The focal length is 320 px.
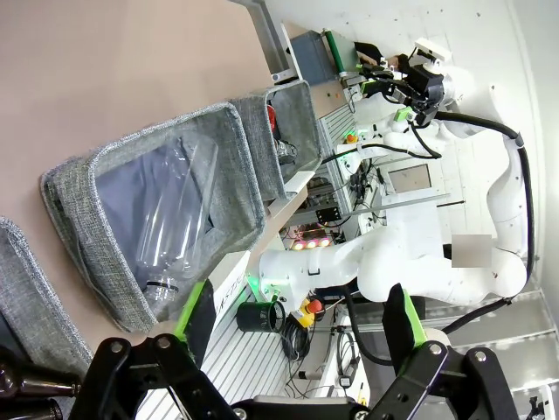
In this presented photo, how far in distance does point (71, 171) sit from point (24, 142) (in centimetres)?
9.6

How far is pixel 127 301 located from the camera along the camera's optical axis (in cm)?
29.8

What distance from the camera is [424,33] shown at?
2.62 metres

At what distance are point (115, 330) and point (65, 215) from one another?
0.16 metres

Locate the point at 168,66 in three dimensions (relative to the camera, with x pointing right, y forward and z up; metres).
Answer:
(-0.194, 0.490, 0.258)

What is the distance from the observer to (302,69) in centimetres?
166.9

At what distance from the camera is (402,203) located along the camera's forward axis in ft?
6.25

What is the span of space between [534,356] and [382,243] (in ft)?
9.59

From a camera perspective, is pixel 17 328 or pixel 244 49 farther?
pixel 244 49

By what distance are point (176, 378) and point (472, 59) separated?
11.744 ft

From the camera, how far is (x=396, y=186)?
2.64 meters

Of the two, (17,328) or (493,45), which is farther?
(493,45)

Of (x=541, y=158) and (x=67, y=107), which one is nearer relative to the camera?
(x=67, y=107)

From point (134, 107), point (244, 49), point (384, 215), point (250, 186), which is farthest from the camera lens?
point (384, 215)

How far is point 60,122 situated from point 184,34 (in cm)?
34.0

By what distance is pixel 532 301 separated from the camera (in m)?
2.76

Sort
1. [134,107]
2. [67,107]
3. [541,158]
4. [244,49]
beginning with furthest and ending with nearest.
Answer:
1. [541,158]
2. [244,49]
3. [134,107]
4. [67,107]

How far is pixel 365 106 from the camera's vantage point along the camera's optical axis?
2567 millimetres

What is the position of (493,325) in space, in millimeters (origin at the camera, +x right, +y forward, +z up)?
(2338, 2765, -1216)

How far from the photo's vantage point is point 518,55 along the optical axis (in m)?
2.29

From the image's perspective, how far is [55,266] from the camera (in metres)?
0.29

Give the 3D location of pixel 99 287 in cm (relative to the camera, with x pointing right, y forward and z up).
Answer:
(-19.8, 30.4, -8.0)

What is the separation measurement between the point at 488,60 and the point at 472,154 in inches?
42.04
